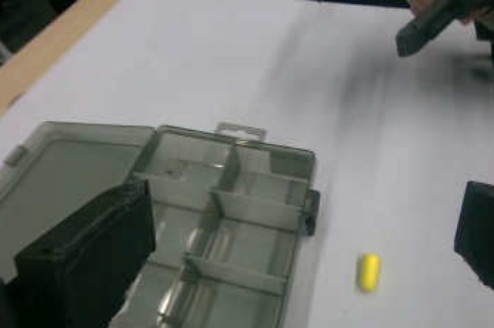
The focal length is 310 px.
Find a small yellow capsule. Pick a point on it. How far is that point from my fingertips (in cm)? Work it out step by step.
Where the fingertips would meet: pixel (303, 191), depth ~ 11.4 cm
Small yellow capsule: pixel (370, 261), depth ~ 21.8 cm
Ahead = object depth - fingertip depth = 21.8 - 11.4 = 10.4 cm
Right of the fingertips ~ 5.6 cm
Down from the fingertips ~ 5.6 cm
Straight-line distance = sqrt(ahead**2 + right**2 + down**2) = sqrt(10.4**2 + 5.6**2 + 5.6**2) = 13.1 cm
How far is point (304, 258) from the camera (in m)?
0.233
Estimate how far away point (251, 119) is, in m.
0.313
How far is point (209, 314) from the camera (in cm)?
21.0
